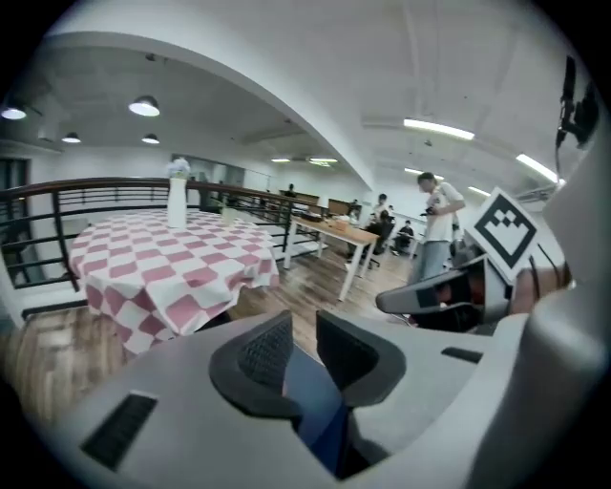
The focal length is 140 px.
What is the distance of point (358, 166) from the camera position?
12.243 feet

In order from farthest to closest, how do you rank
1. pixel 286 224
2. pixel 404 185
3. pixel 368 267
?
1. pixel 404 185
2. pixel 368 267
3. pixel 286 224

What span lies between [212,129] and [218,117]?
2.604 ft

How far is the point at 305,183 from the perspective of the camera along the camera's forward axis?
5.946 metres

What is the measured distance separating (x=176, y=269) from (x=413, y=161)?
634.5 centimetres

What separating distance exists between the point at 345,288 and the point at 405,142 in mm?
4506

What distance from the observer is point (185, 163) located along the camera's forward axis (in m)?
0.510

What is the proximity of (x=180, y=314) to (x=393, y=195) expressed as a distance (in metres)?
6.379

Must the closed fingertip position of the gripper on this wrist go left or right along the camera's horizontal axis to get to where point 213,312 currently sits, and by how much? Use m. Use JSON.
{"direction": "left", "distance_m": 0.260}

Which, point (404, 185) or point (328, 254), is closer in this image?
point (328, 254)

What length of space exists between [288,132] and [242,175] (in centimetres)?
271.1

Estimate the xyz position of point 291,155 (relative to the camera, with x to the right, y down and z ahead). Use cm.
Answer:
(-50.7, -363.9, 550.2)

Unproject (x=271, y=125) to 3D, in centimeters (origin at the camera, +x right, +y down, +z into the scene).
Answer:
(-101.0, -366.2, 375.3)

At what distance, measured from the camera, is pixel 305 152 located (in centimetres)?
535.5

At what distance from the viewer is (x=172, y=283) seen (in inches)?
10.42

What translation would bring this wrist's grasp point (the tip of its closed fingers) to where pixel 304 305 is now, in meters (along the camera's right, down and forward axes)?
(-0.005, 0.589, 1.272)

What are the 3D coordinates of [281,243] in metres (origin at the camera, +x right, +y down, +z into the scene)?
(-0.392, 0.024, 2.468)

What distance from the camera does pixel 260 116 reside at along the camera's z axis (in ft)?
10.804

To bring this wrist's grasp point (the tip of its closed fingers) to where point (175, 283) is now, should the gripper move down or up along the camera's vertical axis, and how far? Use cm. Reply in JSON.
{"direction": "down", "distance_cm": 4.6}

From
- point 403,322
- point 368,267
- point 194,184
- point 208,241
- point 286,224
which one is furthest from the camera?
point 368,267

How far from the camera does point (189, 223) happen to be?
0.659 meters

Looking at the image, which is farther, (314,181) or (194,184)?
(314,181)

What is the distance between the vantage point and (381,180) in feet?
16.802

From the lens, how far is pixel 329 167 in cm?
563.0

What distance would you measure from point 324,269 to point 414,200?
493.9 centimetres

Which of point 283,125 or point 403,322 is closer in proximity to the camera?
point 403,322

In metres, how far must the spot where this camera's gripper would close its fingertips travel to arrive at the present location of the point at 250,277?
0.436
